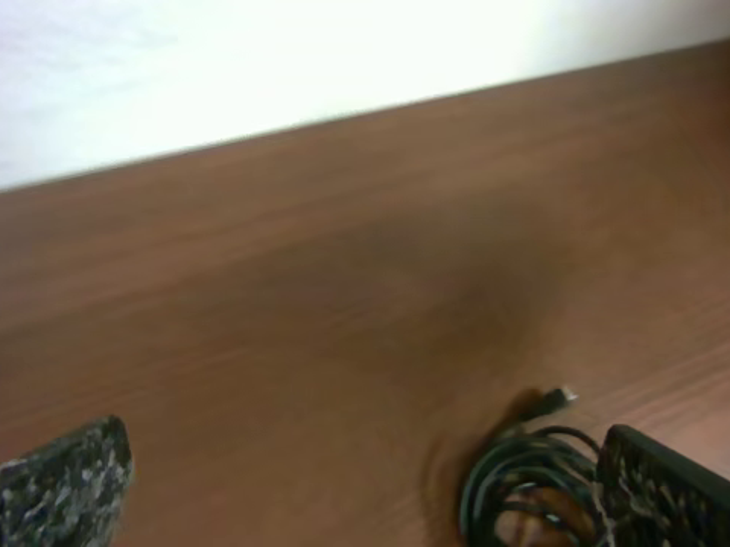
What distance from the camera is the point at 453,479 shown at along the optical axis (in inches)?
13.83

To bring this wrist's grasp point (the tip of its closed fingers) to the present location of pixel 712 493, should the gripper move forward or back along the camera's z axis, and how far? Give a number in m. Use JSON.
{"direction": "back", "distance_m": 0.028}

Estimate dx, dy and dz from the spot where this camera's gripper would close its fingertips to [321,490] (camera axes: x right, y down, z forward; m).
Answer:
(-0.030, 0.115, 0.243)

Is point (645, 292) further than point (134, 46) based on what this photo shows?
Yes

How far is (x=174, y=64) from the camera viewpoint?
42.8 centimetres

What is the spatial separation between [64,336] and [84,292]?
4.1cm

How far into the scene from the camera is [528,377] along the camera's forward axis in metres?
0.403

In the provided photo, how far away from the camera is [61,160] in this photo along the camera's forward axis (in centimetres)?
45.4

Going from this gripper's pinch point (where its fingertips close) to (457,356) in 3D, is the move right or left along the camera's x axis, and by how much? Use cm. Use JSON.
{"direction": "right", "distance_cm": 7.6}

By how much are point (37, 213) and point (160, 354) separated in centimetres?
18.8

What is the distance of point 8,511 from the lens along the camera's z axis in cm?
6.4

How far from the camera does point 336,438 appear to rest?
1.179ft

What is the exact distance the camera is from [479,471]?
33.7 centimetres

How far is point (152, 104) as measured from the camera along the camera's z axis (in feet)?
1.474

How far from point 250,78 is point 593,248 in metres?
0.378

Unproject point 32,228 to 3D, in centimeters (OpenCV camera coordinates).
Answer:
(-28.9, -3.9, 43.1)

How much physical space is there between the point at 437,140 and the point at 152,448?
41.7 centimetres

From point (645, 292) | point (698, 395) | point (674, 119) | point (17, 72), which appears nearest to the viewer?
point (17, 72)

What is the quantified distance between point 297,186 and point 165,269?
151mm

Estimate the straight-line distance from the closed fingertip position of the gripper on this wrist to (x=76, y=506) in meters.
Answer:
0.050

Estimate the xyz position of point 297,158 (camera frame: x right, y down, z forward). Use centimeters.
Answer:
(-7.0, -12.0, 51.7)

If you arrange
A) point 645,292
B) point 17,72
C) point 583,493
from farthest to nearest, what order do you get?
point 645,292, point 17,72, point 583,493

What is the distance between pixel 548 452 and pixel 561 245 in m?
0.221

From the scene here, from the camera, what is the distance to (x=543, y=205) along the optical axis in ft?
1.705

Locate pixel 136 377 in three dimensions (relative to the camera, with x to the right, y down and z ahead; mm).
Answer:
(-170, 77, 368)

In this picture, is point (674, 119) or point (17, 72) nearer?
point (17, 72)
